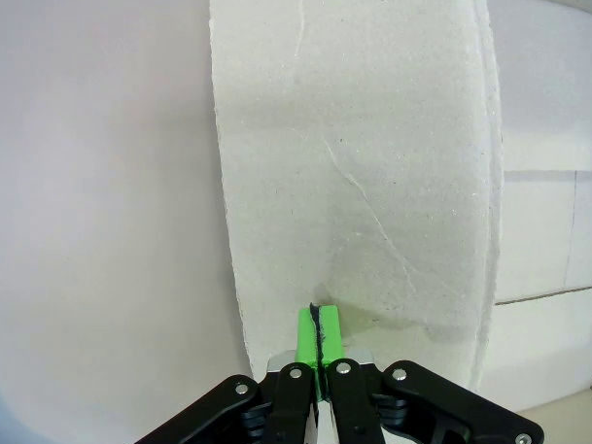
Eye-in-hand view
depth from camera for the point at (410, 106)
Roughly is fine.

About 14 centimetres

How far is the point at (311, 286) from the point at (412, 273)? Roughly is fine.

About 5 centimetres

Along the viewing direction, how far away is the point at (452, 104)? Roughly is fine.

About 14 centimetres

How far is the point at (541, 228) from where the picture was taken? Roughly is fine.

About 21 centimetres

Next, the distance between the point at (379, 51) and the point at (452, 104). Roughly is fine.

About 4 centimetres

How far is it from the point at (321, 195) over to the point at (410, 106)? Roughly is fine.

About 6 centimetres

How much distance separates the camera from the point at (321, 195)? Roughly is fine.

About 15 centimetres

